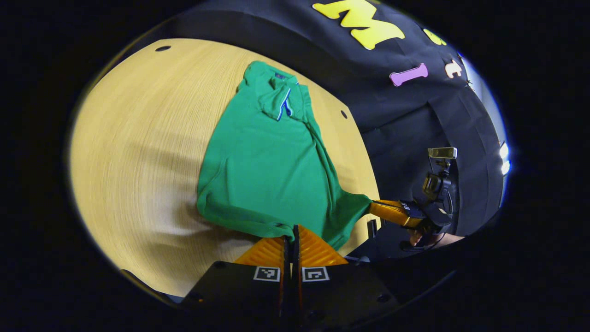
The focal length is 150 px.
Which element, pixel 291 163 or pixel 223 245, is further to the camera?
pixel 291 163

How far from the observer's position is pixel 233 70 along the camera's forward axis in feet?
0.774

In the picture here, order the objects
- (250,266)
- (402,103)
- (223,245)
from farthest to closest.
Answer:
(402,103), (223,245), (250,266)

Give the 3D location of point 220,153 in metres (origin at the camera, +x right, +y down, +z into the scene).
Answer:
(-0.098, -0.023, 0.176)

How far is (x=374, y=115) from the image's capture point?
79.4 centimetres

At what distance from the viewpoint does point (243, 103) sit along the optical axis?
0.752 feet

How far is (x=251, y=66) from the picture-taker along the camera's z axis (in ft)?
0.893

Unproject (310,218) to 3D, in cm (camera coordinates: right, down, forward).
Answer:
(2.7, 9.6, 24.1)

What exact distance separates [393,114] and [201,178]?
1.062 m

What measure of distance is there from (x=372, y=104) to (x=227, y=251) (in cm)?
95.8

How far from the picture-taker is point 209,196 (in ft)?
0.470

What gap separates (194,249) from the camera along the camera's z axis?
112mm

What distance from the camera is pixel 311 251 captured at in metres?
0.089

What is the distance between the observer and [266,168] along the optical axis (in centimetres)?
22.3

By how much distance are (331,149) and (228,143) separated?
0.282 meters

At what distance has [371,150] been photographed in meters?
0.964

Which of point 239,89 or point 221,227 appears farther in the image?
point 239,89

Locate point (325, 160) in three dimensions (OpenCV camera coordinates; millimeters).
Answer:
(66, -23, 318)

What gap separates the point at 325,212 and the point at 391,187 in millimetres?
993

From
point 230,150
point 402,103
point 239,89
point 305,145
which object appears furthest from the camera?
point 402,103

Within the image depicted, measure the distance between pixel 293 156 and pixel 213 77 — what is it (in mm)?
241

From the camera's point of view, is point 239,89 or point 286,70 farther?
point 286,70

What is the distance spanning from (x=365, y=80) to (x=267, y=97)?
57.3cm
